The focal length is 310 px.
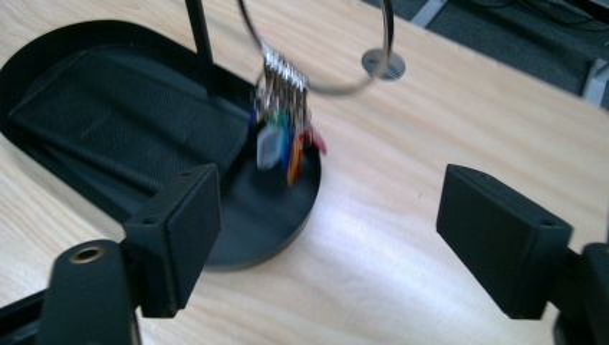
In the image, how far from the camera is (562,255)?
2.58 inches

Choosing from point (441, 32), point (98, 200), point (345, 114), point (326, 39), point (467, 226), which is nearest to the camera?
point (467, 226)

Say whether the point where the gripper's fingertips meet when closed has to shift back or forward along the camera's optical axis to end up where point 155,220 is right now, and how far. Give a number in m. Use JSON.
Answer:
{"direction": "back", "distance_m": 0.046}

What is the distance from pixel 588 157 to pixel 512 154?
0.081 metres

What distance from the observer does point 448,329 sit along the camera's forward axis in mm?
226

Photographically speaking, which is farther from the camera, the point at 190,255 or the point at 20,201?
the point at 20,201

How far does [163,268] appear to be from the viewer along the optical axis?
66 millimetres

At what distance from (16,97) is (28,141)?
53mm

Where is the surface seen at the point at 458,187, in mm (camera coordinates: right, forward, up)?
(45, 90, -4)

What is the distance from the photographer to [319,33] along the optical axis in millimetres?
361

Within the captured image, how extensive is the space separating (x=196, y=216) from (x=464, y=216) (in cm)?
7.4

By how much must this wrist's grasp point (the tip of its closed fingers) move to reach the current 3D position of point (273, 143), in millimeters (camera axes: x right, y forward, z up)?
(-32, 131, 29)

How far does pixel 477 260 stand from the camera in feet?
0.272

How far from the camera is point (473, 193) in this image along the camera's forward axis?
0.276 ft

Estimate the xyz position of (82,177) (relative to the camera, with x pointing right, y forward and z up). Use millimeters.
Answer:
(-182, 254, -4)

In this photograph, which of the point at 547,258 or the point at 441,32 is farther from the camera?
the point at 441,32

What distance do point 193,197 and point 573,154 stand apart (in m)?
0.380

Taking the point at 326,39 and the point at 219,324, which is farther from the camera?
the point at 326,39

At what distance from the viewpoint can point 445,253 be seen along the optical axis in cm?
25.3

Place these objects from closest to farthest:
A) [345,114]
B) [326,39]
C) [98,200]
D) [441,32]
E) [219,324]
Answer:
1. [219,324]
2. [98,200]
3. [345,114]
4. [326,39]
5. [441,32]

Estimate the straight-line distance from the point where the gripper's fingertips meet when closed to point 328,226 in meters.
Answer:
0.148

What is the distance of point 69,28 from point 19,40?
2.81 inches

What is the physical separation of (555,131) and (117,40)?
461 millimetres

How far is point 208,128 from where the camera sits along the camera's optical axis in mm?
285

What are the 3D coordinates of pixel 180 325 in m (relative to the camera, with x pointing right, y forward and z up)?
(-0.085, 0.213, -0.105)

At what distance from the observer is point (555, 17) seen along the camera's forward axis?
1556 millimetres

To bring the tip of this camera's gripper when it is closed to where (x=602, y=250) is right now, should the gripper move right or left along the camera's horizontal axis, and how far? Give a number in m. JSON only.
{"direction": "right", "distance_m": 0.050}
